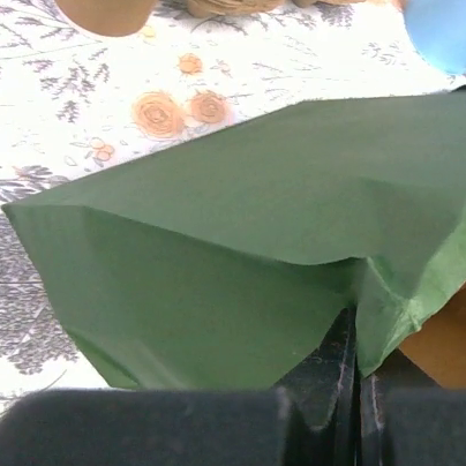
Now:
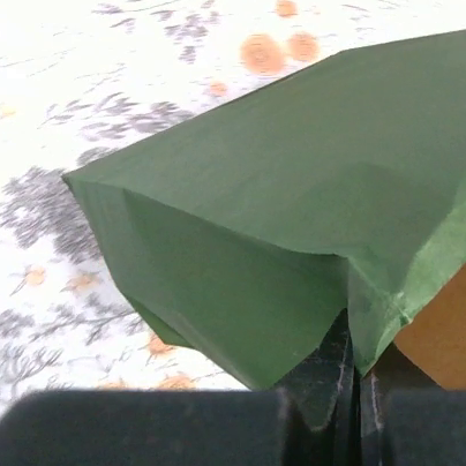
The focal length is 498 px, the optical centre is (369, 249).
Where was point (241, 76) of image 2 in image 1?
[133, 138]
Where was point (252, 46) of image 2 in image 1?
[147, 105]
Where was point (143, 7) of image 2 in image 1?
[14, 55]
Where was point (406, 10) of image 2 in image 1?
[322, 72]
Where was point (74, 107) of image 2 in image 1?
out of view
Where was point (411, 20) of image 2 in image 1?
[326, 82]
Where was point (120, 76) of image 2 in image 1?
out of view
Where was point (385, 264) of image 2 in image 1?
moved
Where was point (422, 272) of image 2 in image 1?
moved
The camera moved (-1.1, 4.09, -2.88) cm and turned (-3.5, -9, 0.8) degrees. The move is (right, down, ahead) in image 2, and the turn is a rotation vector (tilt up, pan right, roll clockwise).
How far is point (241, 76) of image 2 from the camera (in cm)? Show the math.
Same point in image 1: (133, 138)
Lens distortion: small
Corrected for the turn = (133, 138) rotated by (3.5, 9, -0.8) degrees = (219, 116)
Parallax in y = 116 − 76 = 40 px
Pixels from centre = 116 − 249 = -133 px
Depth = (focal length × move down − pixels from centre × move ahead) ÷ parallax = (498 × 4.09 − (-133) × (-2.88)) ÷ 40 = (2036.82 − 383.04) ÷ 40 = 1653.78 ÷ 40 = 41.3 cm
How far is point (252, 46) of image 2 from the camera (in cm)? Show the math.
Same point in image 1: (147, 105)
Lens distortion: small
Corrected for the turn = (147, 105) rotated by (3.5, 9, -0.8) degrees = (230, 83)
Parallax in y = 83 − 46 = 37 px
Pixels from centre = 83 − 249 = -166 px
Depth = (focal length × move down − pixels from centre × move ahead) ÷ parallax = (498 × 4.09 − (-166) × (-2.88)) ÷ 37 = (2036.82 − 478.08) ÷ 37 = 1558.74 ÷ 37 = 42.1 cm
